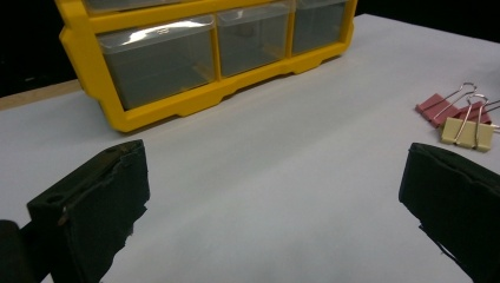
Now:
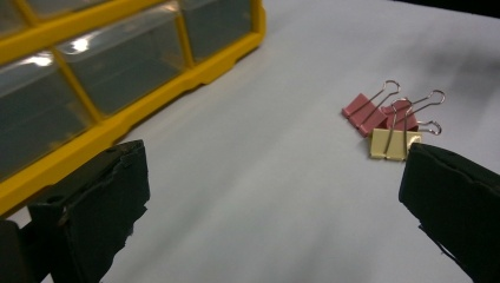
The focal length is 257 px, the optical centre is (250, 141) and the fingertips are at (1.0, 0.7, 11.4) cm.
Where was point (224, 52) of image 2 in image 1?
[315, 51]
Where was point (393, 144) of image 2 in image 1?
[464, 132]
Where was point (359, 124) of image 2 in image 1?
[432, 117]
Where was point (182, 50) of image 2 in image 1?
[286, 41]
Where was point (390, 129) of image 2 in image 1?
[463, 120]
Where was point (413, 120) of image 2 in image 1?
[486, 117]
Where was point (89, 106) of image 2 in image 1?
[216, 64]
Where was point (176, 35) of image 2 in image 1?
[285, 28]
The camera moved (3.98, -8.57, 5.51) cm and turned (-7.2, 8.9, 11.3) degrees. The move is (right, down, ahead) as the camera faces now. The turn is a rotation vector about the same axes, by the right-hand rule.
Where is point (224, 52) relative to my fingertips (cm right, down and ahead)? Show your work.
Match in image 1: (315, 51)
Lens distortion: small
Without the rotation = (315, 51) rotated by (7.2, -8.9, -11.3) degrees = (254, 8)
Disparity in y = 8 - 52 = -44 px
Pixels from centre = 8 - 141 = -133 px
Depth = (focal length * move down - pixels from centre * move ahead) / disparity = (257 * (-8.57) - (-133) * 5.51) / (-44) = (-2202.49 - (-732.83)) / (-44) = -1469.66 / (-44) = 33.4 cm
Right of the camera ≈ -3.3 cm
Down from the camera ≈ -11.7 cm
Offset = (right, down, depth) - fingertips = (-3.3, -11.7, 33.4) - (1.0, 0.7, 11.4) = (-4.3, -12.4, 22.0) cm
Between the fingers? no
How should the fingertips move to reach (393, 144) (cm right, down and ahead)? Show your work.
Match in image 1: (464, 132)
Lens distortion: small
Without the rotation = (464, 132) rotated by (7.2, -8.9, -11.3) degrees = (399, 67)
Disparity in y = 67 - 144 = -77 px
Pixels from centre = 67 - 141 = -74 px
Depth = (focal length * move down - pixels from centre * move ahead) / disparity = (257 * (-8.57) - (-74) * 5.51) / (-77) = (-2202.49 - (-407.74)) / (-77) = -1794.75 / (-77) = 23.3 cm
Right of the camera = (x - centre x) * depth / focal length = (393 - 250) * 23.3 / 257 = 13.0 cm
Down from the camera = (y - centre y) * depth / focal length = (144 - 141) * 23.3 / 257 = 0.3 cm
Offset = (right, down, depth) - fingertips = (13.0, 0.3, 23.3) - (1.0, 0.7, 11.4) = (12.0, -0.4, 11.9) cm
Between the fingers? no
